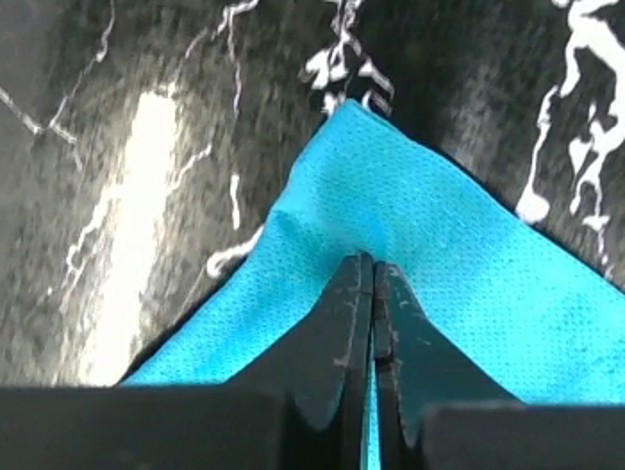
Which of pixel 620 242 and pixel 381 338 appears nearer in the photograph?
pixel 381 338

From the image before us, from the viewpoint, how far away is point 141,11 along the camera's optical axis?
138mm

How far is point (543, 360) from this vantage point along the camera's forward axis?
0.509 feet

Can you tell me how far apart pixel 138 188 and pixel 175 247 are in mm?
15

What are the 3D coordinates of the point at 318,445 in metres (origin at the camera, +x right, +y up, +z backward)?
(0.000, -0.013, -0.046)

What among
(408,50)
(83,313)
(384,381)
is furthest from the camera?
(83,313)

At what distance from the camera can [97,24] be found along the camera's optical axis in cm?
13.9

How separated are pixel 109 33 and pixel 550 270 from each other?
0.104m

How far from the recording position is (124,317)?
0.159m

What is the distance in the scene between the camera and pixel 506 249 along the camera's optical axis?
0.148m

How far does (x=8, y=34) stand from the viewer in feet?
0.460

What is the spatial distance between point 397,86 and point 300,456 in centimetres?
10.7

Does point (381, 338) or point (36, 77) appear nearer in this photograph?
point (381, 338)

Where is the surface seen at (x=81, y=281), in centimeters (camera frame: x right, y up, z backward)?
(-5.0, -1.0, -15.7)

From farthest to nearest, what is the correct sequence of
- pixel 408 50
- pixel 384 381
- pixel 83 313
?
pixel 83 313 → pixel 408 50 → pixel 384 381

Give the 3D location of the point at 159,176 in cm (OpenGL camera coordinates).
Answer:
(-3.1, 1.2, -14.8)

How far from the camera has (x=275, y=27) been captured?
0.451 feet

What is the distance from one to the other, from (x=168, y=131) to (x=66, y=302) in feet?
0.148

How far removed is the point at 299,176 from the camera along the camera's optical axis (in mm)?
145

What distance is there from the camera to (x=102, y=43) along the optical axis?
14.0cm

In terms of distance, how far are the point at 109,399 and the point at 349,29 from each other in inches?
4.46

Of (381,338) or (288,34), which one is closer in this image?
(381,338)
